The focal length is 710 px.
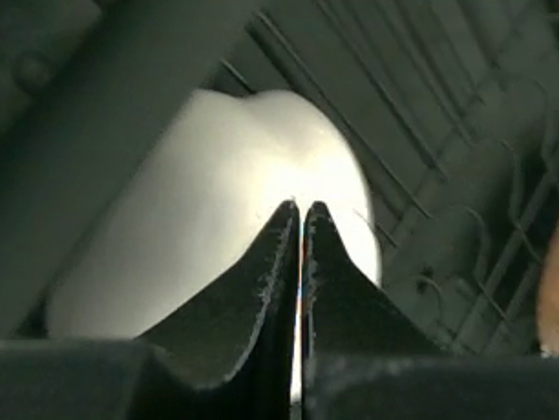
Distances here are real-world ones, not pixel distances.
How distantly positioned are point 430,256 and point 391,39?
4.45 inches

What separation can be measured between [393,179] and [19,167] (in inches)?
6.86

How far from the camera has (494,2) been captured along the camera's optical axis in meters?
0.300

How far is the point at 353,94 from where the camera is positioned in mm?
274

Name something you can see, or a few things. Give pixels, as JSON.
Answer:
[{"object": "blurred rack rail", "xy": [179, 48]}, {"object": "white bowl", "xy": [198, 212]}]

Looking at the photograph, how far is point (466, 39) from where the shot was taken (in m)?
0.298

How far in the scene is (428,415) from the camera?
1.47 inches

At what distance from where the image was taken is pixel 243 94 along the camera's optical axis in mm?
236

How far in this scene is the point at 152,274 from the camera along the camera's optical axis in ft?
0.571

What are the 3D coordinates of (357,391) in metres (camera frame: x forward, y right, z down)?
(0.039, 0.004, 0.010)

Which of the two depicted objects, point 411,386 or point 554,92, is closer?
point 411,386

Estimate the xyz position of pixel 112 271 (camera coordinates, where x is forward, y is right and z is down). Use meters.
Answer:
(0.175, -0.039, 0.014)

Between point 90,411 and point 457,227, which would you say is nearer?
point 90,411

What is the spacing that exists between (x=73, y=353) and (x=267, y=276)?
73mm

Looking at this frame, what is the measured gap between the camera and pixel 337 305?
96mm

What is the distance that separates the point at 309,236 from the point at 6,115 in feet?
0.314

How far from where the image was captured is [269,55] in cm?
23.9
